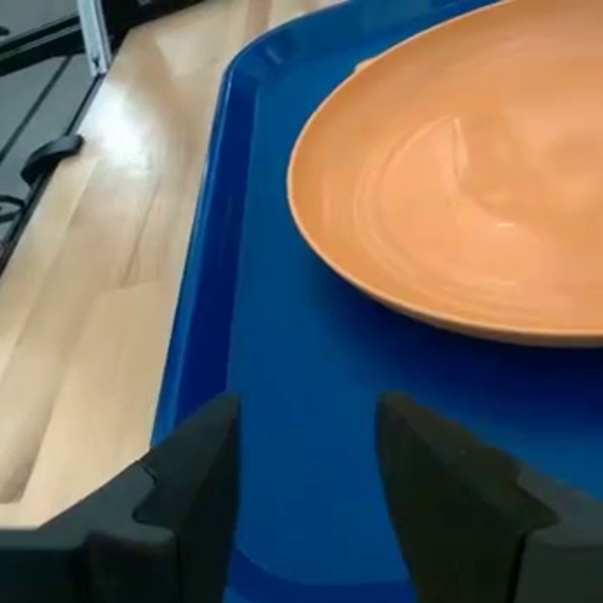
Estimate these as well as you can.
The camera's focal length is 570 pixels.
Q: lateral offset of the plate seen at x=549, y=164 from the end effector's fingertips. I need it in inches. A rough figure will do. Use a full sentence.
The left/right gap between the gripper fingers and the plate measures 5 in to the right.
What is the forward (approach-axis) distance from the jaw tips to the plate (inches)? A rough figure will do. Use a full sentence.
To be level with the plate, the gripper must still advance 7 in.
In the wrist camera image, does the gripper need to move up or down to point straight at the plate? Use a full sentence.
Aiming the end effector at the plate requires, in the camera image, a move up.
